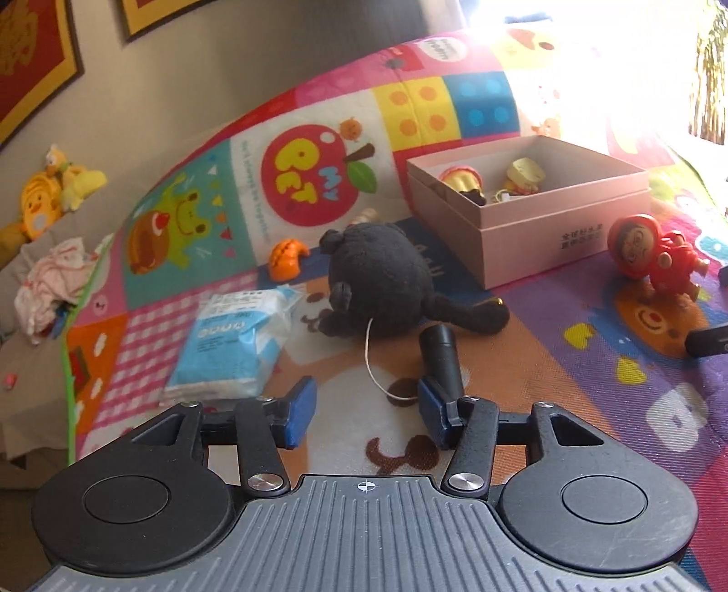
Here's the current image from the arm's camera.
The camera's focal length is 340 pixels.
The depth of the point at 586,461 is 5.9 centimeters.
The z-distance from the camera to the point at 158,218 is 38.7 centimeters.
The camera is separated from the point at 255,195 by 38.8 centimeters.
